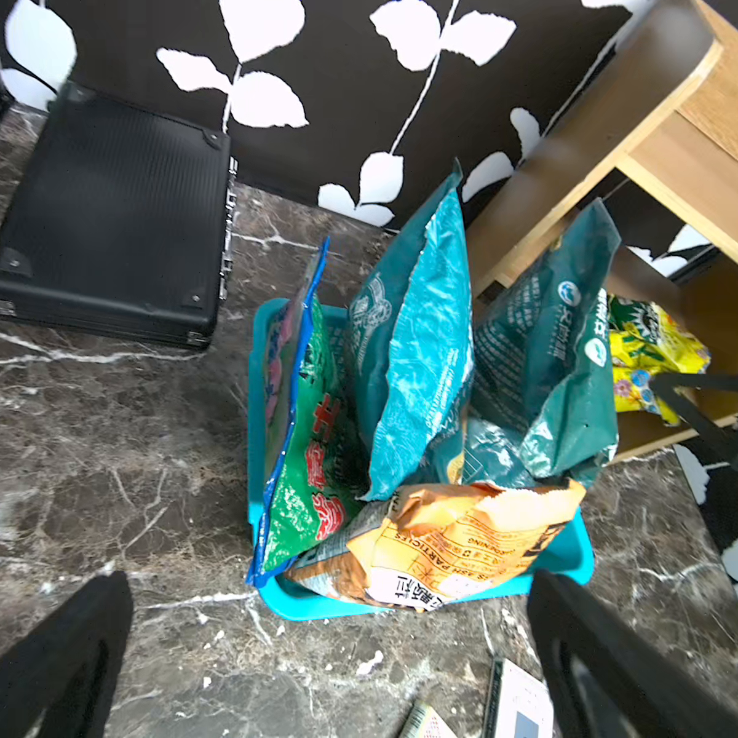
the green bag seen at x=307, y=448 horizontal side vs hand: left
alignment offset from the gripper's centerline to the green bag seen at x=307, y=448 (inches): 0.6 left; 3.2 down
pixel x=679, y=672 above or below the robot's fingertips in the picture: below
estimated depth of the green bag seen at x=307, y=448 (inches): 10.5
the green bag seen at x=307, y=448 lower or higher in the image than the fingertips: higher
